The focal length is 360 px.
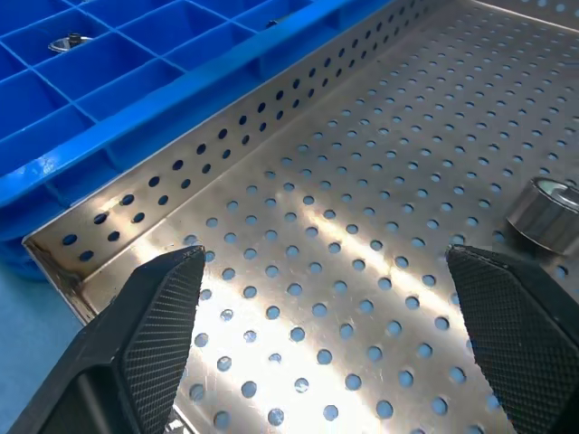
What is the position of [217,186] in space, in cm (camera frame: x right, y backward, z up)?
(-4.3, -23.2, 2.0)

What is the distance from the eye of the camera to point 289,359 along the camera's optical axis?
6.70 inches

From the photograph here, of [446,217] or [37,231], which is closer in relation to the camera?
[37,231]

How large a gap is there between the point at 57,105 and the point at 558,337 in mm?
274

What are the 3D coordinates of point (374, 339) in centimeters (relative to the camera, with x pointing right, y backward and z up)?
(4.4, -17.4, -5.9)

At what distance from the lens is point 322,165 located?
242 millimetres

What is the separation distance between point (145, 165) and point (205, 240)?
0.054m

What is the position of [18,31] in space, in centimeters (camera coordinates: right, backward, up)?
(-19.1, -25.4, 13.5)

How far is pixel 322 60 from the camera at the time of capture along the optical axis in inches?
9.93

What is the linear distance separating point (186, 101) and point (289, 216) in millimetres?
88

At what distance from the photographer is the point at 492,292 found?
8.1 cm

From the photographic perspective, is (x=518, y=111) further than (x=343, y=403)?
Yes

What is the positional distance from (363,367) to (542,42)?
1.139 ft

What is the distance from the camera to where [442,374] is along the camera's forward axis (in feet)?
0.536

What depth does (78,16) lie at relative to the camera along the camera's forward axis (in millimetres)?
273

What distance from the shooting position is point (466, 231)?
210 millimetres

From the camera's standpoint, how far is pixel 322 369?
0.548 feet

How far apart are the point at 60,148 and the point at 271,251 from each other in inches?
4.60

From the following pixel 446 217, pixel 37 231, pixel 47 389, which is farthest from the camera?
pixel 446 217

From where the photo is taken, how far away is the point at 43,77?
219 mm

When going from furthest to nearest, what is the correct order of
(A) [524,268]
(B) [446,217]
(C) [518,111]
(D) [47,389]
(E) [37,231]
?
1. (C) [518,111]
2. (B) [446,217]
3. (E) [37,231]
4. (A) [524,268]
5. (D) [47,389]

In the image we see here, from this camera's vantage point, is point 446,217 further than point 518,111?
No
